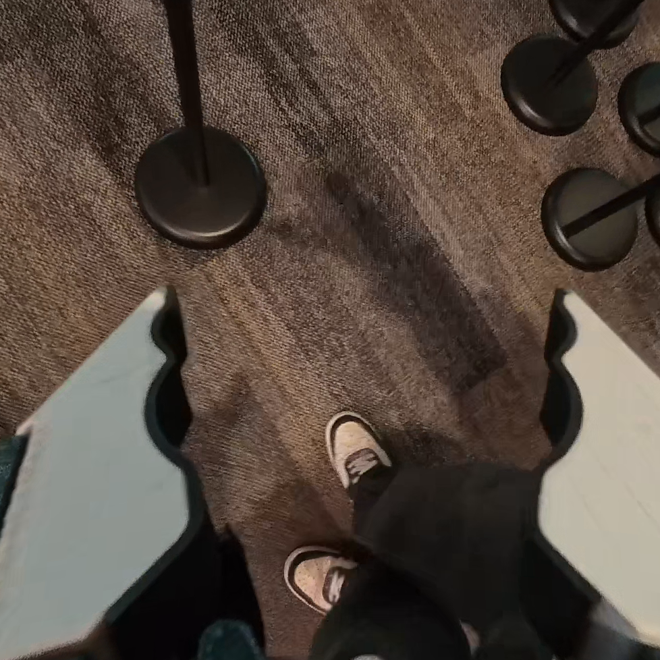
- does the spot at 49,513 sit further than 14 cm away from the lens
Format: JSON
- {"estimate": false}
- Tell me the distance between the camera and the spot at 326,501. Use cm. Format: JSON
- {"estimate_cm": 105.2}
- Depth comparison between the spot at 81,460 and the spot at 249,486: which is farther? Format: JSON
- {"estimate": "spot at 249,486"}
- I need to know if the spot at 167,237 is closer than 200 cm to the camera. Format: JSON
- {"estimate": true}
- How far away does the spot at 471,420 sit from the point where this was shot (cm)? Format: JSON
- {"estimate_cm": 112.3}
